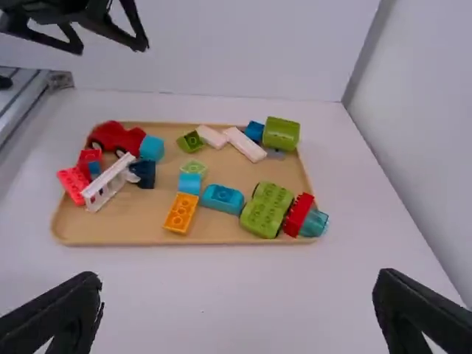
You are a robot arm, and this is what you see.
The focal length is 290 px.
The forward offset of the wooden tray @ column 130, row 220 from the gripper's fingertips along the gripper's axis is 11 in.
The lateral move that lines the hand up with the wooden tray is 6 in left.
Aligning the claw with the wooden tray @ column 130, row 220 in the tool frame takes 6 in left and 6 in down.
